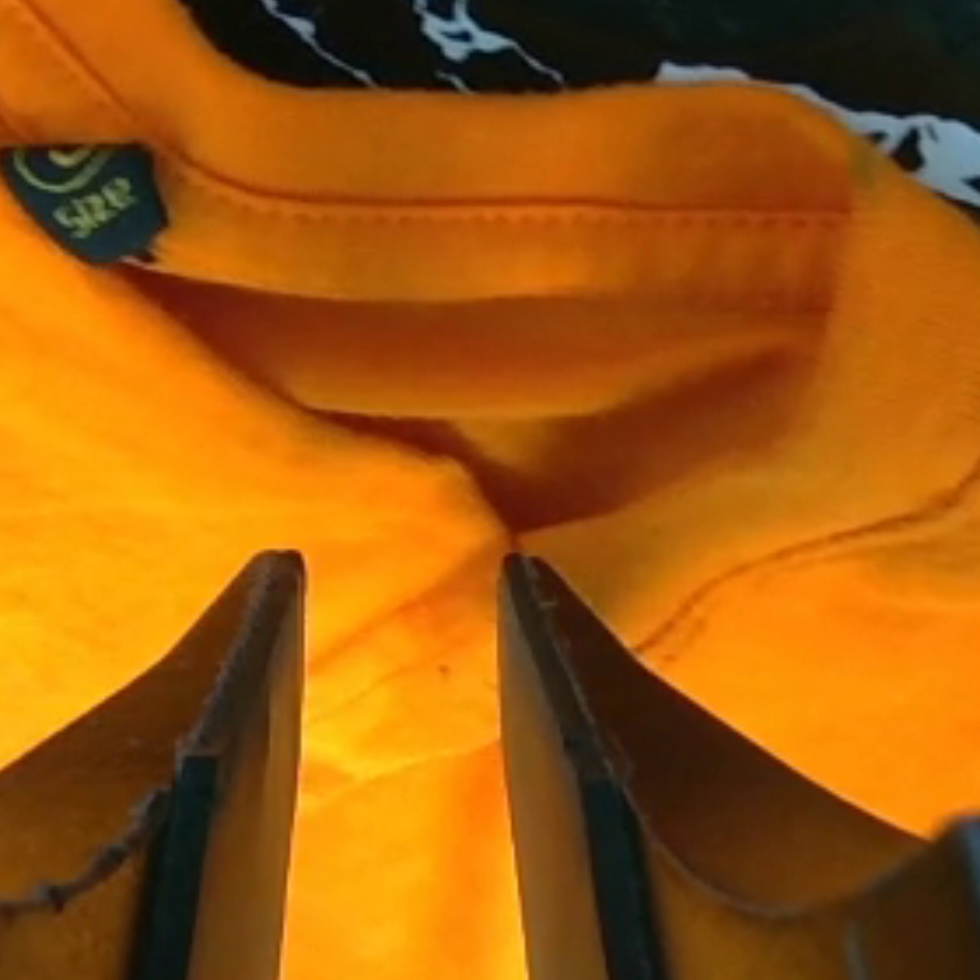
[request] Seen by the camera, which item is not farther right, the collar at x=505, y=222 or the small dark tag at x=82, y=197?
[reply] the small dark tag
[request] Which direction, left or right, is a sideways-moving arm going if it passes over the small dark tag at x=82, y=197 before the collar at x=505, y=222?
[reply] right
